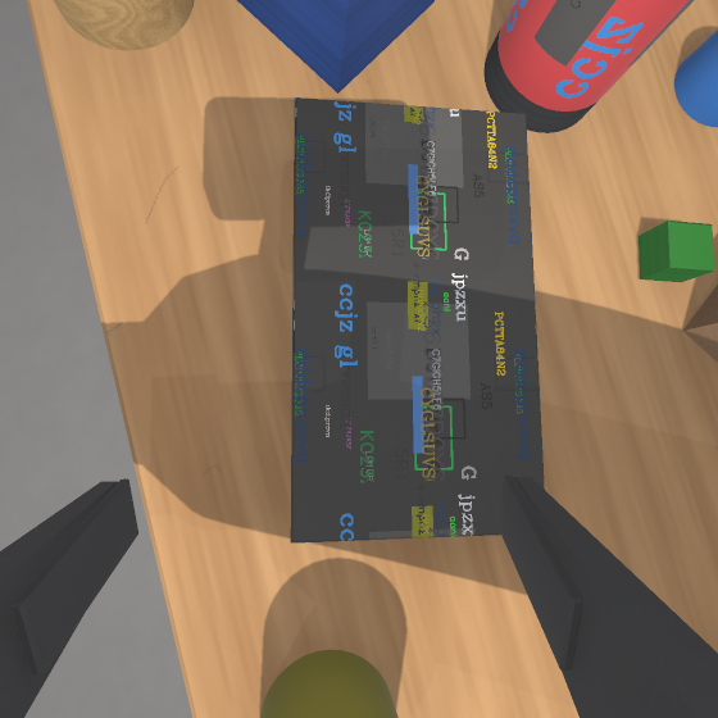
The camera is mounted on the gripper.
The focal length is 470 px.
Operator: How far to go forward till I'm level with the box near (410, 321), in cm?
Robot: It's 6.3 centimeters.
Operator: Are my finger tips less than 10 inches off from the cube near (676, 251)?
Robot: yes
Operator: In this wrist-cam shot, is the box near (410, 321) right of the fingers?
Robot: yes
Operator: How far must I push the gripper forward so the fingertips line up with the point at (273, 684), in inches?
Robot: 1.3 inches more.
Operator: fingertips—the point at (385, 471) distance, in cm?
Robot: The point at (385, 471) is 4.9 centimeters away.
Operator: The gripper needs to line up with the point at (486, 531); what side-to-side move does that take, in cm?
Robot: 5.0 centimeters to the right, roughly.
